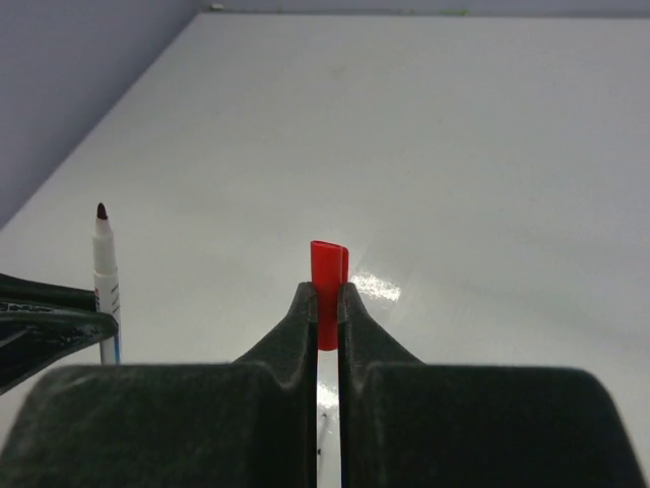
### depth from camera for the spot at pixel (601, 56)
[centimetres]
39.6 cm

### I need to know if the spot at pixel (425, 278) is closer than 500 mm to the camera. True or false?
true

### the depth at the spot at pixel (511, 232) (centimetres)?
33.2 cm

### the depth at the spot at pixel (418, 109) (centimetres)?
43.6 cm

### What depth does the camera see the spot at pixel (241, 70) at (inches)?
23.0 in

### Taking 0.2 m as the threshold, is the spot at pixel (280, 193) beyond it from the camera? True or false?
true

